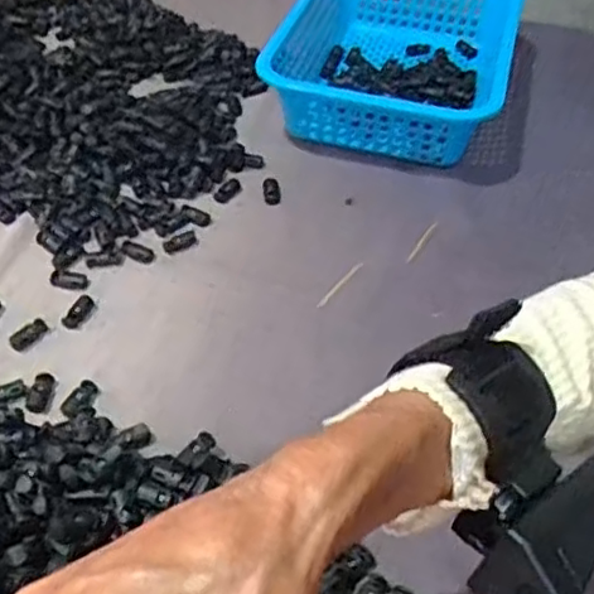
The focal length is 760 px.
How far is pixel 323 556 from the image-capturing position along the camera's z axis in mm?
204

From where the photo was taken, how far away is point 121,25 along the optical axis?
83.8cm

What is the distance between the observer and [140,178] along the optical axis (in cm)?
67.2

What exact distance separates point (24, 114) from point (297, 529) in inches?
23.81

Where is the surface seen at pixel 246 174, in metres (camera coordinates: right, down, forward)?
(-0.046, -0.112, 0.690)

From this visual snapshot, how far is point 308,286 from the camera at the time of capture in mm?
599

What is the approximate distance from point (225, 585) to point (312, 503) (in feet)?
0.112

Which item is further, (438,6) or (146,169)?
(438,6)

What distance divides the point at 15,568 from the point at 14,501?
1.56 inches

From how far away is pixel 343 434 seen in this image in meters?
0.229

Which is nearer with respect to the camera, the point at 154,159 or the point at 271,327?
the point at 271,327

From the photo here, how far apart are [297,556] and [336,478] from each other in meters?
0.026

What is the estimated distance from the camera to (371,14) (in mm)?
880

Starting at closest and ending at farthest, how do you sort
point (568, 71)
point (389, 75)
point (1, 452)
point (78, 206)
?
1. point (1, 452)
2. point (78, 206)
3. point (389, 75)
4. point (568, 71)

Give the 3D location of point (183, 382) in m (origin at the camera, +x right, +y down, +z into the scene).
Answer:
(-0.079, 0.060, 0.535)

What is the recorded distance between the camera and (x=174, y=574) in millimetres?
189

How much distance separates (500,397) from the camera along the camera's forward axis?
10.33 inches

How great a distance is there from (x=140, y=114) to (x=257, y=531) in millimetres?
568

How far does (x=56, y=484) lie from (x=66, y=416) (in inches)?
3.01

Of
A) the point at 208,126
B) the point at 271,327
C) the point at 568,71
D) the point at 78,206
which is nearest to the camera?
the point at 271,327

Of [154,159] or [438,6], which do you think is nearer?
[154,159]

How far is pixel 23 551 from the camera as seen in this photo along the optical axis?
40.6 centimetres

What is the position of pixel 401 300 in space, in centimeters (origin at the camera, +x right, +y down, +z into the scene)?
(8.1, 0.3, 58.8)
